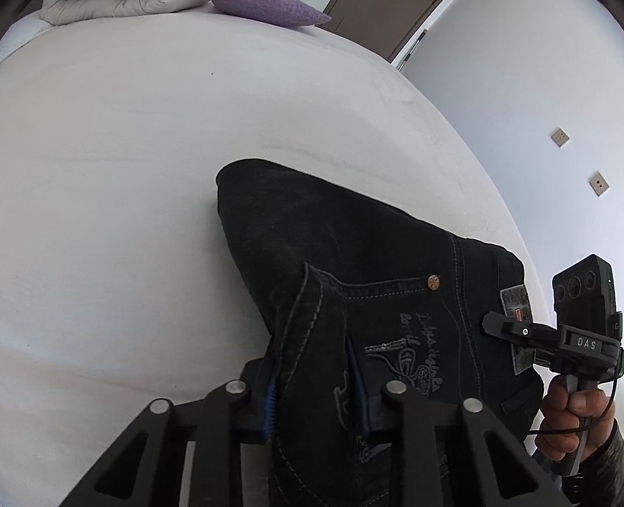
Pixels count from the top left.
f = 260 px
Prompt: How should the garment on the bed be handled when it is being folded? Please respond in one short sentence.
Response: Grip the fabric firmly at its edges and lay it flat before folding it over.

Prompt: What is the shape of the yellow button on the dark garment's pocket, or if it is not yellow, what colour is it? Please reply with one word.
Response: Copper

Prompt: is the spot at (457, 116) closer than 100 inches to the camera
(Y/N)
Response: Y

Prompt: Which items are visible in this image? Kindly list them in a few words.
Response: Dark garment, white bedding, cushion, grippers, hand, wall sockets.

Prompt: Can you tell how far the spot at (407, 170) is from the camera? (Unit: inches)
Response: 11.1

